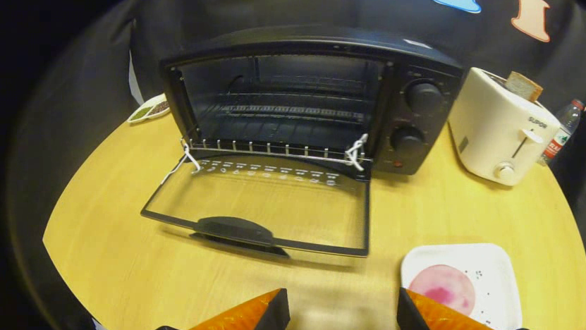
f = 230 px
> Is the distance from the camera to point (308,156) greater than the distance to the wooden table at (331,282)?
yes
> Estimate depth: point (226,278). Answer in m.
Approximately 0.203m.
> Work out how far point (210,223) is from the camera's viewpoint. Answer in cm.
Maybe 21.6cm.
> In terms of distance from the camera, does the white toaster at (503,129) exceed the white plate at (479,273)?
yes
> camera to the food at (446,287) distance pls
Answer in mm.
158mm, roughly.
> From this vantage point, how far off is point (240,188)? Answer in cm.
Depth: 29.4cm.
